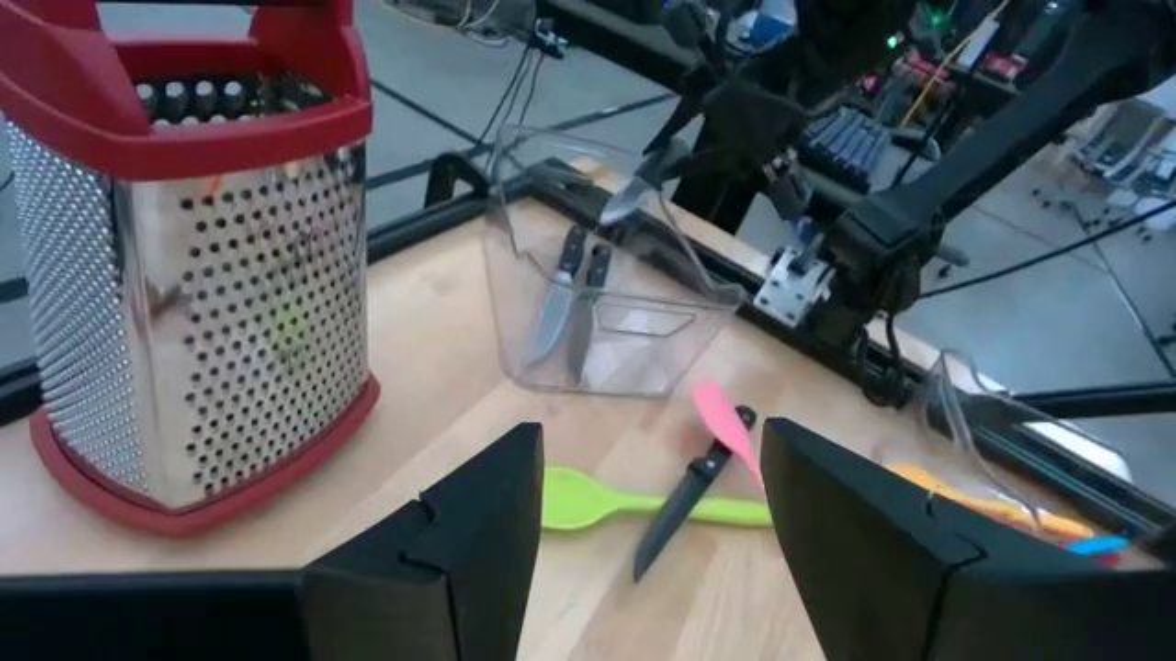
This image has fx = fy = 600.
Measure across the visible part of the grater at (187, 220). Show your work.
Real size ≈ 21.8 cm
Endpoints: (184, 39), (194, 533)
Size in the image = √((194 - 184)² + (533 - 39)²) = 494 px
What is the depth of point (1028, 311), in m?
3.252
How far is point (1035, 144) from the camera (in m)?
0.509
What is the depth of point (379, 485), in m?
0.342
